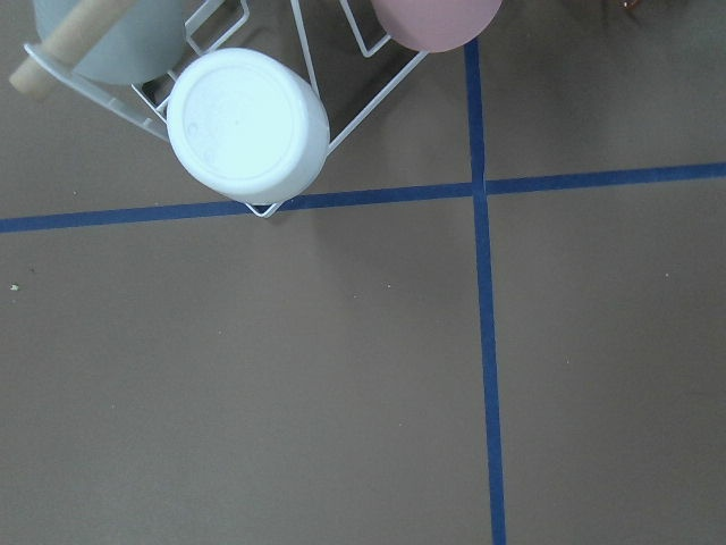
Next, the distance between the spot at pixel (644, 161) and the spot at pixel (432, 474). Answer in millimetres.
263
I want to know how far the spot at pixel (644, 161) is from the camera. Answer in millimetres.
365
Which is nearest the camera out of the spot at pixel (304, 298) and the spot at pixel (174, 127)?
spot at pixel (174, 127)
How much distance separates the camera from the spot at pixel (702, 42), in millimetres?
362
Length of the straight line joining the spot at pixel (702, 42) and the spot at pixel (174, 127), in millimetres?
357
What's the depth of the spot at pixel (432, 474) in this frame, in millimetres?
372
